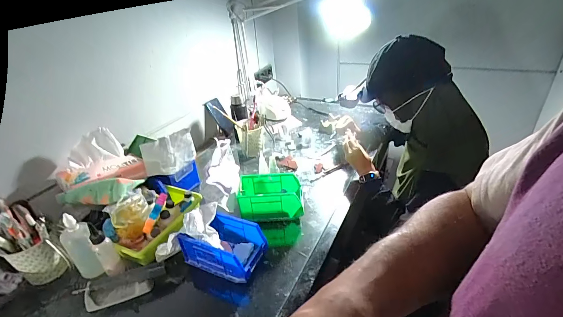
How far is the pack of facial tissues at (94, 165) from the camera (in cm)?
72.5
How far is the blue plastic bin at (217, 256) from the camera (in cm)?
66.6
